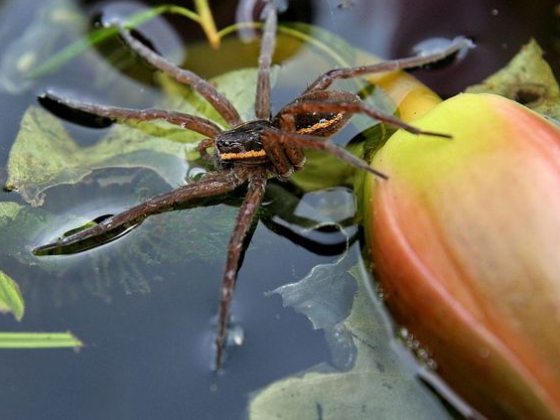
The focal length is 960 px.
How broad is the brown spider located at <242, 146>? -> 55 millimeters
